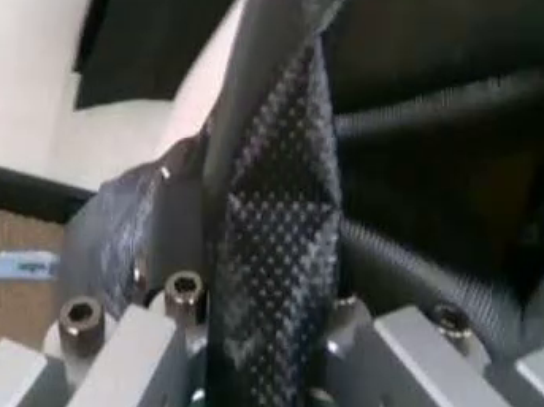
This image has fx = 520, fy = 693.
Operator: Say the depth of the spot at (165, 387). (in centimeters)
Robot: 7.9 centimeters
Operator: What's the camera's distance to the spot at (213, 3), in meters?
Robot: 0.424 meters
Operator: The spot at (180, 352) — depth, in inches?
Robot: 3.3 inches
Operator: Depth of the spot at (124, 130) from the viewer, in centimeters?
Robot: 53.5 centimeters
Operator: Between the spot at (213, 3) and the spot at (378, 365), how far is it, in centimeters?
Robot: 37.3 centimeters
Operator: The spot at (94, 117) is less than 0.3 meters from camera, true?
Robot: no
